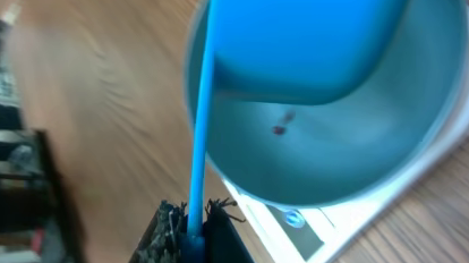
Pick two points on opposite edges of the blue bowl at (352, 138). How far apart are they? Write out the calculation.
True span ≈ 13.8 cm
Edges: (238, 186), (466, 14)
Apparent span = √((466 - 238)² + (186 - 14)²) = 286 px
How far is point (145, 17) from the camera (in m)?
0.491
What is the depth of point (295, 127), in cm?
26.3
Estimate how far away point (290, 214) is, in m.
0.273
